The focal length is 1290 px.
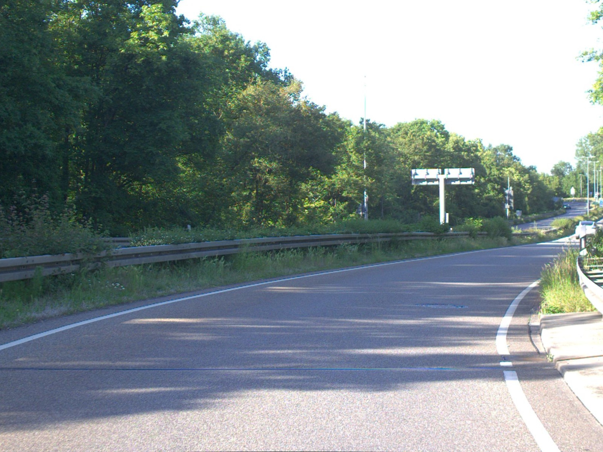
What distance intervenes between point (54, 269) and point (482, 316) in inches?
256

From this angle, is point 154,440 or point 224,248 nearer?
point 154,440

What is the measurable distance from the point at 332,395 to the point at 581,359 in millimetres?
3909

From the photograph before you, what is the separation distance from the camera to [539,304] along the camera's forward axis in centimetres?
2224

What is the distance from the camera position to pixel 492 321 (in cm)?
1880

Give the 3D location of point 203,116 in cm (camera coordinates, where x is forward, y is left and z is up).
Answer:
(5357, 406, 452)

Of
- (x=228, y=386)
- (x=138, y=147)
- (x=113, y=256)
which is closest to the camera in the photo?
(x=228, y=386)

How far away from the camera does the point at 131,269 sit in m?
20.5

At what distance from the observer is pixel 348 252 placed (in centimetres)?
3923

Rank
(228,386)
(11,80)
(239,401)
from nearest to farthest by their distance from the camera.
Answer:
(239,401) < (228,386) < (11,80)

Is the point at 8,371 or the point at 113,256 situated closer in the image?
the point at 8,371

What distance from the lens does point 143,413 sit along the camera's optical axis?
9.39 meters

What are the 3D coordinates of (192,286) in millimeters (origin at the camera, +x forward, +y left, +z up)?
(22560, 1911, -1058)

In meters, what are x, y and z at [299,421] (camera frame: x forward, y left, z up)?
(9.27, 0.02, -1.39)

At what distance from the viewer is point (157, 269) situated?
76.3 feet

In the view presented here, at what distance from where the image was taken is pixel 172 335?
48.5 feet

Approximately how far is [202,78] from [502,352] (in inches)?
1419

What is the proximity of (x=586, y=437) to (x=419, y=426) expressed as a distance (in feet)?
3.90

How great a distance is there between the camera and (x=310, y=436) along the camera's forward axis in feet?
28.7

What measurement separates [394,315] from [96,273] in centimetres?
453

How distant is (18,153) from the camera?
38.6m

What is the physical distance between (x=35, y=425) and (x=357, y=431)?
220 centimetres

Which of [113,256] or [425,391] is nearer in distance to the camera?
[425,391]
